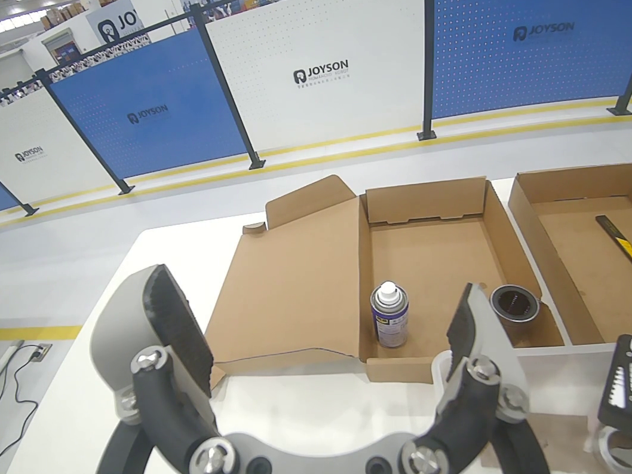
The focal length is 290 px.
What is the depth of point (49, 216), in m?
2.84
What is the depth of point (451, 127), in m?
2.25
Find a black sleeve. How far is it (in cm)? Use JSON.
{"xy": [515, 305], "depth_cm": 33.0}
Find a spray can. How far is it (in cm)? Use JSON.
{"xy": [389, 314], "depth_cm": 32.5}
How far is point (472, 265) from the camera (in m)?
0.45
